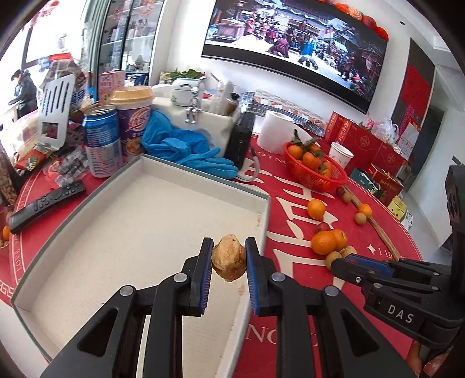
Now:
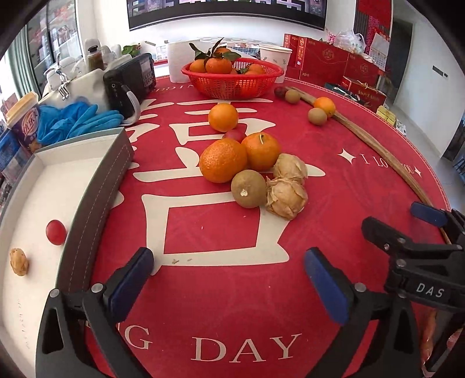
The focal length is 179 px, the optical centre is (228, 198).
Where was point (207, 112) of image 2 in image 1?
[298, 196]
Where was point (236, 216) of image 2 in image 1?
[324, 274]
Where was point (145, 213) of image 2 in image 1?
[278, 262]
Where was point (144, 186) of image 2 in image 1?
[272, 242]
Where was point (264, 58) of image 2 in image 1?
[333, 156]
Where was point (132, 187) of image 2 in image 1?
hidden
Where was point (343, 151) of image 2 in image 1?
[370, 245]
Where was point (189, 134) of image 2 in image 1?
[293, 212]
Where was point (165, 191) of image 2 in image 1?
[287, 250]
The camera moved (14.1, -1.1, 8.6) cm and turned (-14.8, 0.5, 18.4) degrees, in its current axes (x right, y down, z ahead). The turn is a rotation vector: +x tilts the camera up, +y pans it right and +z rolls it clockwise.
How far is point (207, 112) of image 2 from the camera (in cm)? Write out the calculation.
In image 1: (298, 196)
Lens distortion: too large to triangulate
Depth ≈ 22.6 cm
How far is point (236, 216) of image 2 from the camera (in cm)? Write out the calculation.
In image 1: (324, 274)
Lens distortion: too large to triangulate
Depth ≈ 13.1 cm
